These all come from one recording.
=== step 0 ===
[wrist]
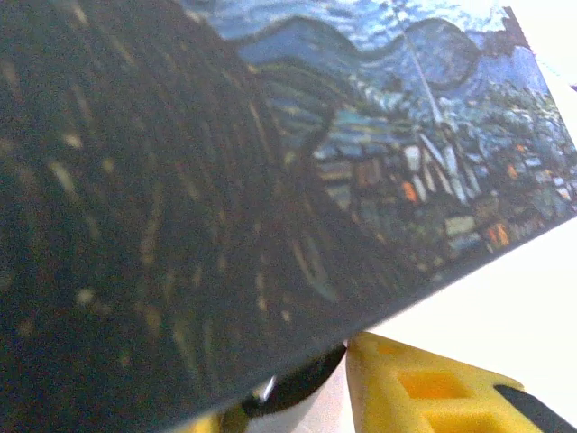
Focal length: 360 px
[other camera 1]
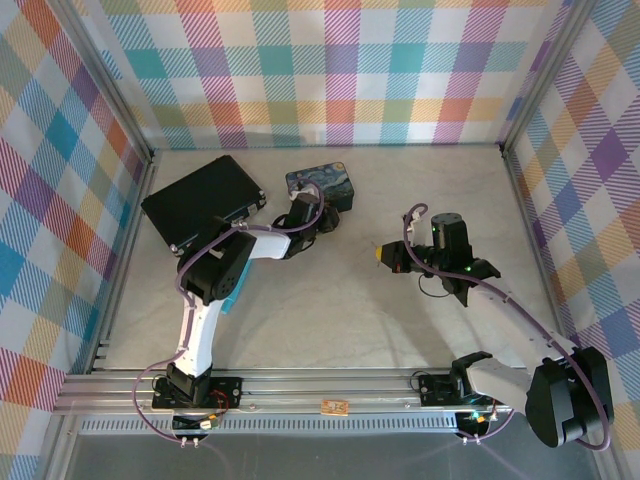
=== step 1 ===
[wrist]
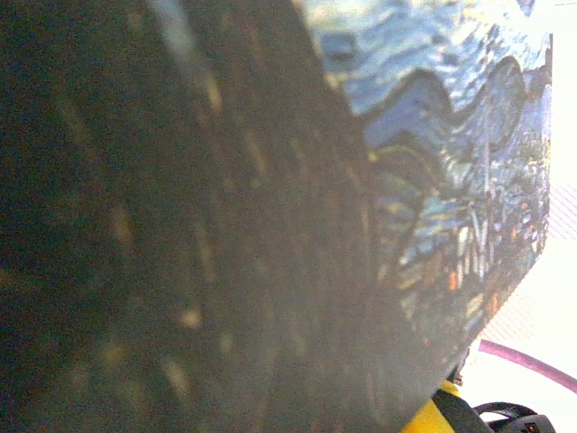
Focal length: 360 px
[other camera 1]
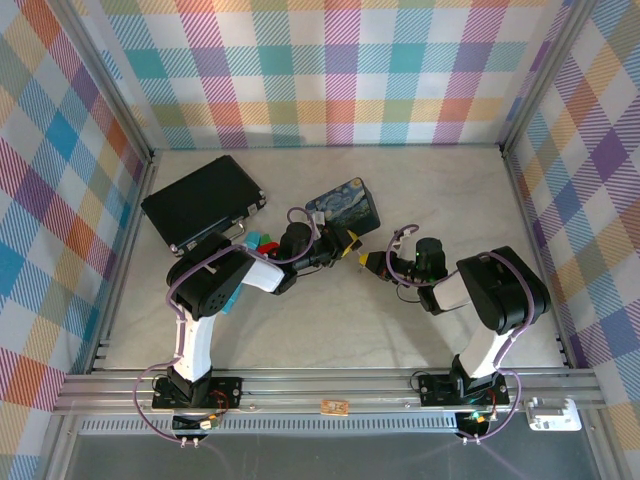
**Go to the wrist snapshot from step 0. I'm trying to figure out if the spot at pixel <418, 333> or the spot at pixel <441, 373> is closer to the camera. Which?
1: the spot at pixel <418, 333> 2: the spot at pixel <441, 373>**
2: the spot at pixel <441, 373>

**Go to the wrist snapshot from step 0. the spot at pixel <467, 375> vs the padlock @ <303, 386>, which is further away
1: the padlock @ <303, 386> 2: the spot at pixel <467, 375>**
1: the padlock @ <303, 386>

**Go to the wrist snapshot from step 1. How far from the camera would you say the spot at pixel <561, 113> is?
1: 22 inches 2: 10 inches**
1: 22 inches

